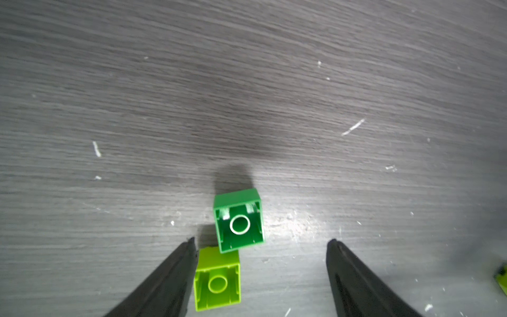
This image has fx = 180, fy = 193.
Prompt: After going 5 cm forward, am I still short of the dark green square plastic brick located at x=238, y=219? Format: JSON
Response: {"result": false}

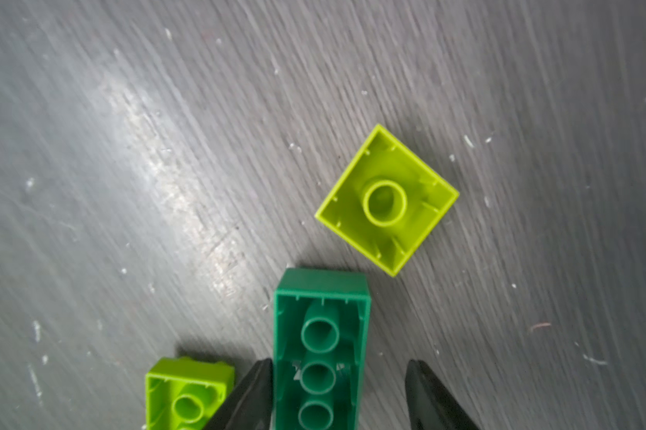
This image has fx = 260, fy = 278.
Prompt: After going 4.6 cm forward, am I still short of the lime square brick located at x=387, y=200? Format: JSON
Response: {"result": false}

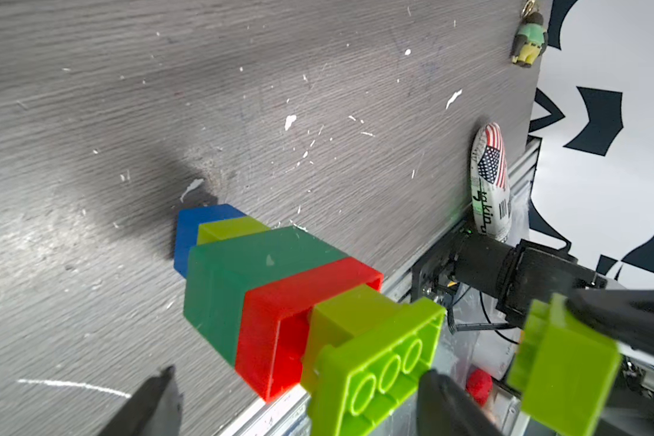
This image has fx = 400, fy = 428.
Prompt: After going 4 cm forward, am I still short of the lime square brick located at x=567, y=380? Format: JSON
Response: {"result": false}

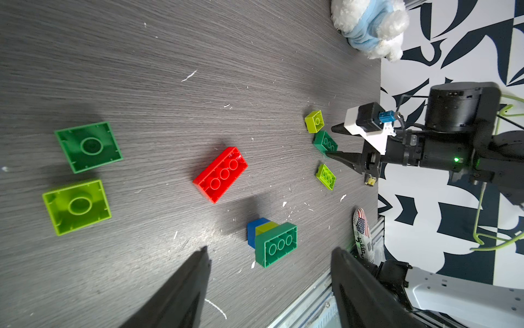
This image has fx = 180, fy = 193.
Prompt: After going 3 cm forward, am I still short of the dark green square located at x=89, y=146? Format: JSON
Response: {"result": true}

